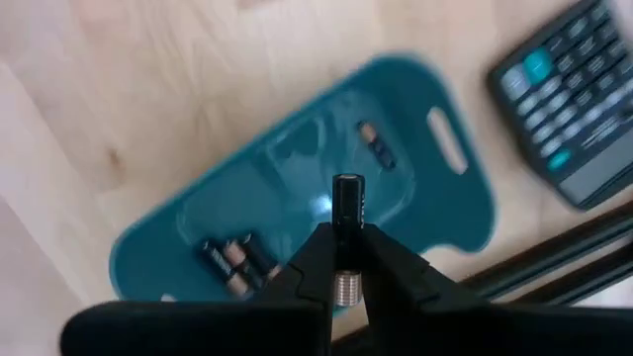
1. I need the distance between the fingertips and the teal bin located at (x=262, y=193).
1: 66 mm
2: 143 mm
2
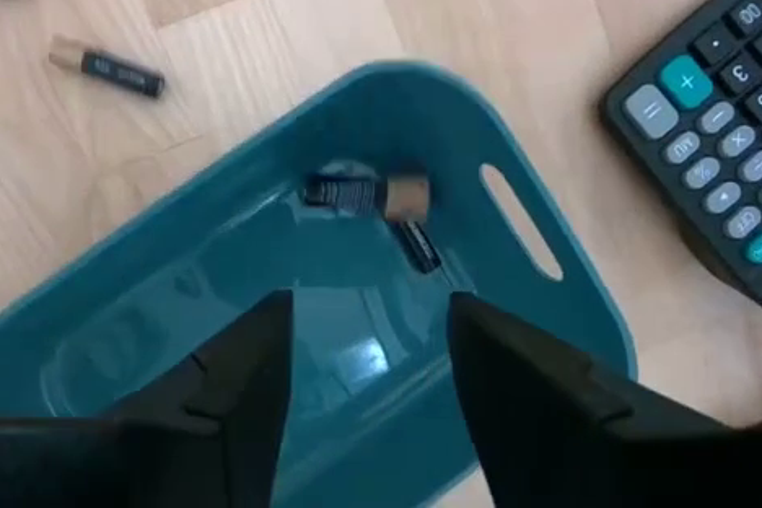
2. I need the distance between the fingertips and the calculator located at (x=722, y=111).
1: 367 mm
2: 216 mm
2
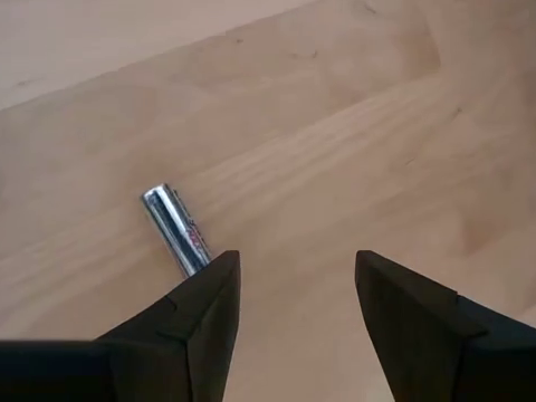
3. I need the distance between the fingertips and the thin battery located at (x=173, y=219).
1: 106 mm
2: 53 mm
2
